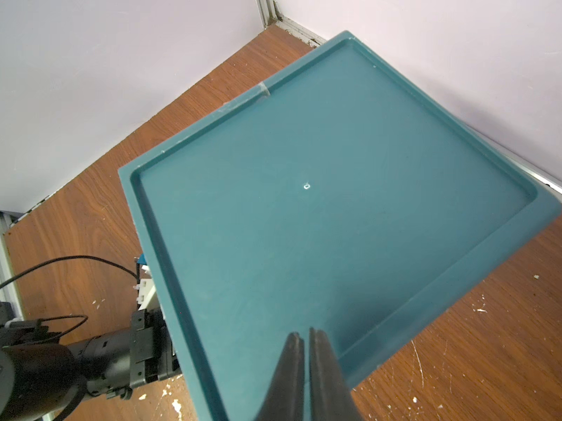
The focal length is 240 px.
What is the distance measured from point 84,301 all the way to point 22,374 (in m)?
0.235

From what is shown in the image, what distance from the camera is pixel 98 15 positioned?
42.6 centimetres

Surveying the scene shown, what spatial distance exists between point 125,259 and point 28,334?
158 millimetres

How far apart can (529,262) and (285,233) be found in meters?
0.375

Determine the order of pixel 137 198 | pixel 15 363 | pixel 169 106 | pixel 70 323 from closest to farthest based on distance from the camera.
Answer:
pixel 137 198
pixel 15 363
pixel 70 323
pixel 169 106

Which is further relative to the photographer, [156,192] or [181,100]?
[181,100]

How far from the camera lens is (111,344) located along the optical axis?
0.259 meters

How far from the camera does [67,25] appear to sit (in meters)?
0.411

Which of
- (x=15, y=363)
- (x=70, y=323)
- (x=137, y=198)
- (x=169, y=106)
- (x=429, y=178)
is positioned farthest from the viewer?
(x=169, y=106)

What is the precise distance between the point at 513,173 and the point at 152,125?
627mm

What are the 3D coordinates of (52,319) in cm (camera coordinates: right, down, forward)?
(-36.8, 16.5, 39.8)

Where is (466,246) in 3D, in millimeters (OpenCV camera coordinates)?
(98, 18, 119)

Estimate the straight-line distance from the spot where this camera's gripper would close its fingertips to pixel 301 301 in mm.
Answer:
29

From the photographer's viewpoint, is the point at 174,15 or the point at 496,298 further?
the point at 174,15

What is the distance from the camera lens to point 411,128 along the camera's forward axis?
0.501 ft

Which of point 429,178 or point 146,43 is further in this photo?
point 146,43

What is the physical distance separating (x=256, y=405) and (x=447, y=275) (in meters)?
0.105

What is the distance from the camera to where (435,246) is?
123mm

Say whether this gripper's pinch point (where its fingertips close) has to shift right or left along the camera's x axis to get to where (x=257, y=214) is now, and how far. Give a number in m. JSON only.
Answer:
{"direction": "left", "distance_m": 0.024}

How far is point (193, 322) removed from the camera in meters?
0.130

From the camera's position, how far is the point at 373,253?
0.420ft

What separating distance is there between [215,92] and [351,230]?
0.547 metres

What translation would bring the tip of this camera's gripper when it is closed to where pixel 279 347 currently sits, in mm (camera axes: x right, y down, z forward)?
(-10, 9, 18)

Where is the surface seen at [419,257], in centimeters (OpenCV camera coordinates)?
(7.4, 2.3, 12.2)

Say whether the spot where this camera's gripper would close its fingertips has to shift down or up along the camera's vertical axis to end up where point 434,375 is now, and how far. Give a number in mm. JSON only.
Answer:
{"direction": "down", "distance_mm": 135}

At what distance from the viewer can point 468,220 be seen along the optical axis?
12.5cm

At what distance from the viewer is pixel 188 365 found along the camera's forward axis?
0.117 m
